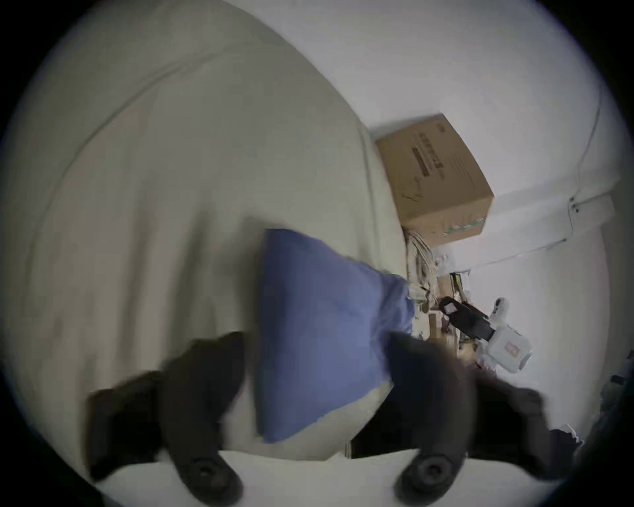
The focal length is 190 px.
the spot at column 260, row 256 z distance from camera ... 161 mm
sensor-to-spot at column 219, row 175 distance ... 142 mm
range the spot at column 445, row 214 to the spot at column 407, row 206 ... 193 mm
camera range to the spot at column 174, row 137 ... 108 mm
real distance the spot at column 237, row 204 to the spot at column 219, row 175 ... 32 mm
